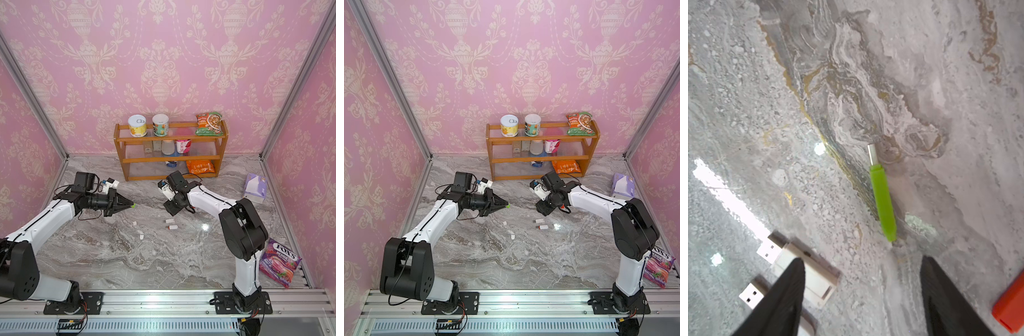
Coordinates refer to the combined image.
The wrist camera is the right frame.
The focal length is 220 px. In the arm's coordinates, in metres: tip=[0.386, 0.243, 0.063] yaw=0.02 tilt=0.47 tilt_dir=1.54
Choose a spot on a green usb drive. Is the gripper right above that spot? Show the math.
Green usb drive: pixel (880, 198)
Where the gripper would land: (859, 230)
Gap right in the image ≈ 0.011 m
Gap up in the image ≈ 0.023 m
Image right, in the arm's axes = (cos(yaw), sin(yaw)) = (cos(0.02), sin(0.02)) = (1.000, 0.020)
Image up, in the arm's axes = (-sin(yaw), cos(yaw)) = (-0.020, 1.000)
Move = gap right * image right + gap up * image up = 0.011 * (1.000, 0.020) + 0.023 * (-0.020, 1.000) = (0.011, 0.023) m
Goal = tip + move = (0.386, 0.243) + (0.011, 0.023) = (0.397, 0.266) m
Length of the move = sqrt(0.011^2 + 0.023^2) = 0.025 m
Lined up (within 0.02 m)? 0.025 >= 0.02, so no
